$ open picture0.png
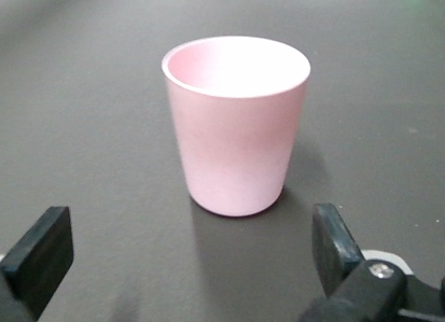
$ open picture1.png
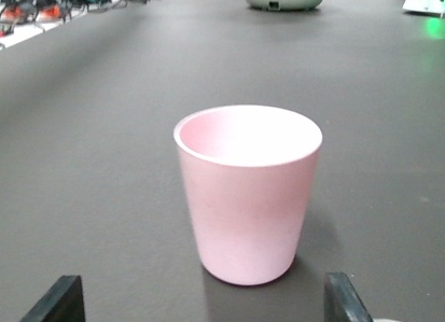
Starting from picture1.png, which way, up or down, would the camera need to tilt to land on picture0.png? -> Down.
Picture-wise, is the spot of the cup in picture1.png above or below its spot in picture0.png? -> Below.
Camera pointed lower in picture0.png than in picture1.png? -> Yes.
